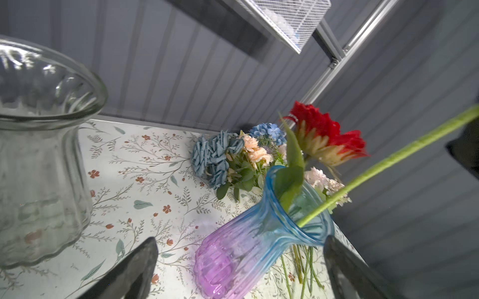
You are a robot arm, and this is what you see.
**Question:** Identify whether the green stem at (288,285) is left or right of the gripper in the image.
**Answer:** Right

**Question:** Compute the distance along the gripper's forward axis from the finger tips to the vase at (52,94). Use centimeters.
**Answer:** Approximately 10.2 centimeters

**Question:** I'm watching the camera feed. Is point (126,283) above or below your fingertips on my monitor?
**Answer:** Below

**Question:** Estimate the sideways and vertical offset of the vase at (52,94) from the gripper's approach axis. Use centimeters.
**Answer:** Left: 17.3 centimeters; up: 6.1 centimeters

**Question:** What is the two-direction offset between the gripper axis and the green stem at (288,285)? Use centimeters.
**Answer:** Right: 10.7 centimeters; down: 31.8 centimeters

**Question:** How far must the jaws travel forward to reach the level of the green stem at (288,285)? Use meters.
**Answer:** Approximately 0.136 meters

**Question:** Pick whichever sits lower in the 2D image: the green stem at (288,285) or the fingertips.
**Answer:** The green stem at (288,285)

